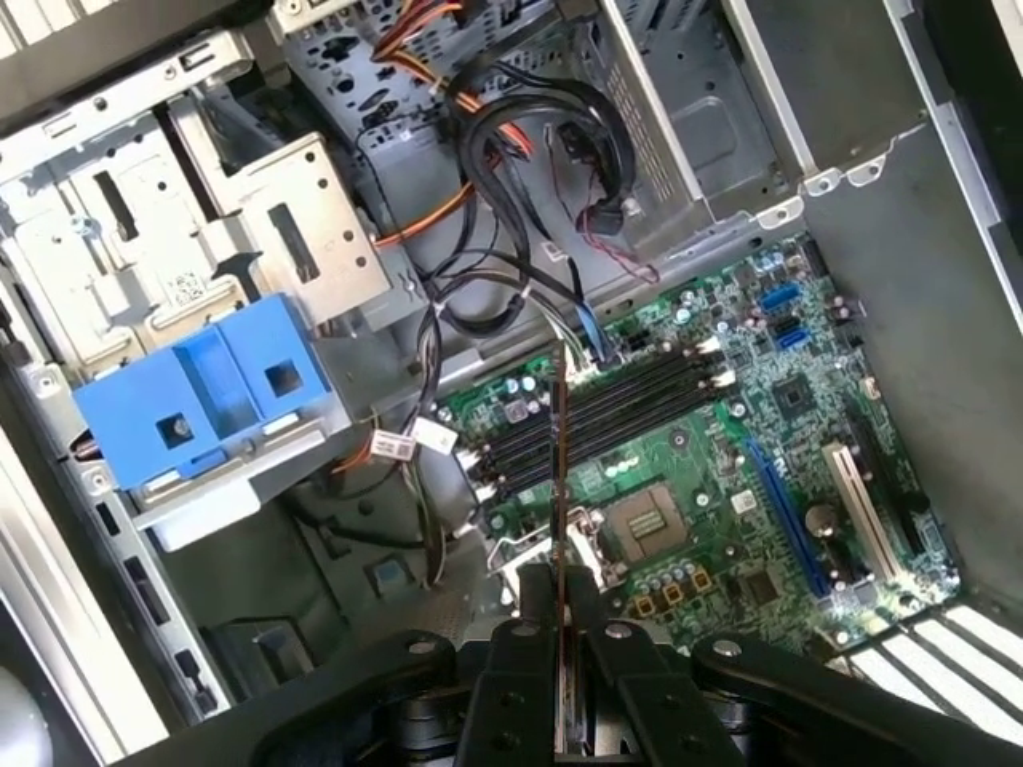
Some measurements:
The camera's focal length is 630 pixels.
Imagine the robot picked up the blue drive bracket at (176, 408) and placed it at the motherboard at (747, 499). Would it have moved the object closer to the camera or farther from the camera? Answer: farther
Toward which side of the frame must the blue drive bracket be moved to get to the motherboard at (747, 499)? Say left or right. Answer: right
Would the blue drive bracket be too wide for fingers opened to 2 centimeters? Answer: yes
